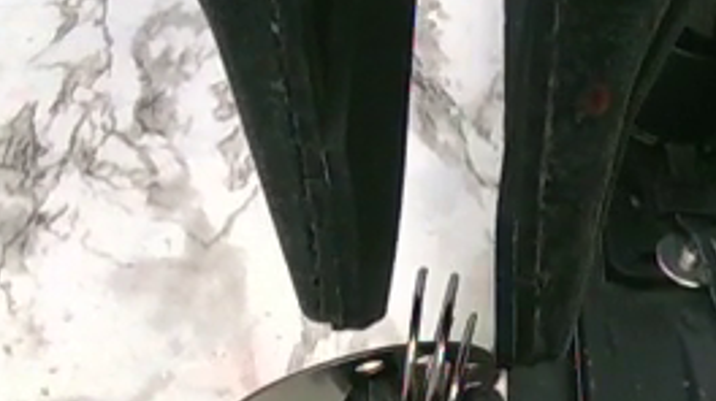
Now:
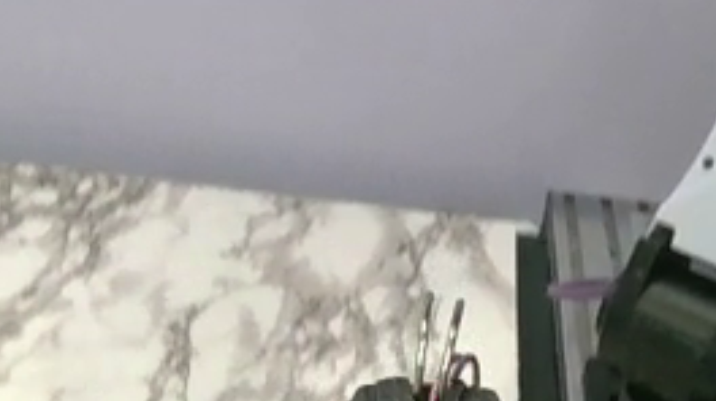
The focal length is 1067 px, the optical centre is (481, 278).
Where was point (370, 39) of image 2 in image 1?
out of view
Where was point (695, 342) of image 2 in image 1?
out of view
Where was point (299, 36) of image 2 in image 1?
out of view
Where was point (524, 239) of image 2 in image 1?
out of view
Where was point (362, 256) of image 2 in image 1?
out of view
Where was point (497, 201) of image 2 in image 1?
out of view
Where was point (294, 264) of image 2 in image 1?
out of view
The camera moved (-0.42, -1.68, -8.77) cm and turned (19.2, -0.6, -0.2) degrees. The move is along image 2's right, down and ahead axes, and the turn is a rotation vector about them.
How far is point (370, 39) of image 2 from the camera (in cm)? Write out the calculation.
Match in image 1: out of view, so can't triangulate
Depth: about 76.1 cm
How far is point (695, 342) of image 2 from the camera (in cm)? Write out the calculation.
Match in image 1: out of view, so can't triangulate
Depth: about 48.2 cm
